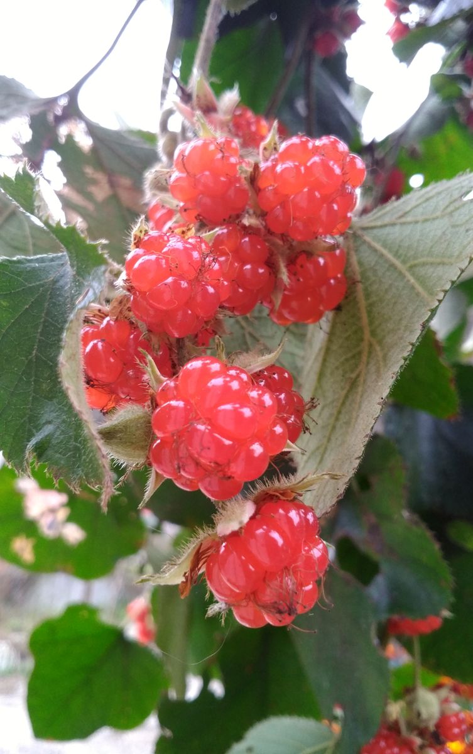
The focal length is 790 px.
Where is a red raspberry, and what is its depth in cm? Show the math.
Location: (215, 428)
Edge pixels: (204, 355), (225, 497)
Apparent size = √((225 − 204)² + (497 − 355)²) = 144 px
Physical size ≈ 1.5 cm
Depth = focal length × physical size / apparent size = 790 × 1.5 / 144 = 8.2 cm
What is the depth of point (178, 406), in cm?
8.0
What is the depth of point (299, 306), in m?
0.10
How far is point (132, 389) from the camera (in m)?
0.09
